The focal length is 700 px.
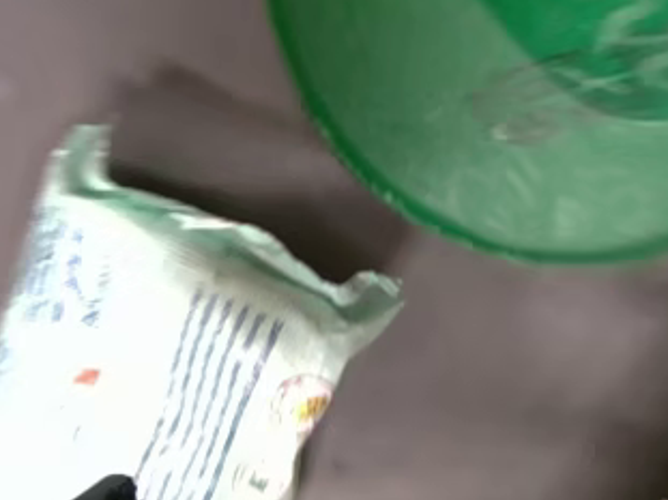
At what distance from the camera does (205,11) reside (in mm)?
150

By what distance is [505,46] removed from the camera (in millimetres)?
146

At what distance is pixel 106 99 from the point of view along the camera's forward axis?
15.4cm

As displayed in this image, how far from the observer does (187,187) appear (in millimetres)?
156

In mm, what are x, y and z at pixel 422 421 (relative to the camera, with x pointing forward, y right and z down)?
(163, 21, 40)

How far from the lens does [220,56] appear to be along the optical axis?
152 mm

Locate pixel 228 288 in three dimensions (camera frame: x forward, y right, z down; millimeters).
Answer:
(143, -21, 8)

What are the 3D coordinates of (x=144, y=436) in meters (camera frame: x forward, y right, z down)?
(0.151, -0.040, 0.040)

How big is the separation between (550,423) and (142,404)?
3.64 inches

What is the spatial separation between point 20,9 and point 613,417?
0.160 m

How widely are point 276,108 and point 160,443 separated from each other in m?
0.076

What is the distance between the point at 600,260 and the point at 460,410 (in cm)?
4.7

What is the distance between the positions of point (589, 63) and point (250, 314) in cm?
8.8

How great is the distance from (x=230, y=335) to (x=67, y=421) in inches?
1.69

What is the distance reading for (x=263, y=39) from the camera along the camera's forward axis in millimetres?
151

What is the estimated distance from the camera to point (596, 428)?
0.524 feet

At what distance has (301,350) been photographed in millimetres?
144

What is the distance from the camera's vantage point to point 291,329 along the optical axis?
0.470 ft
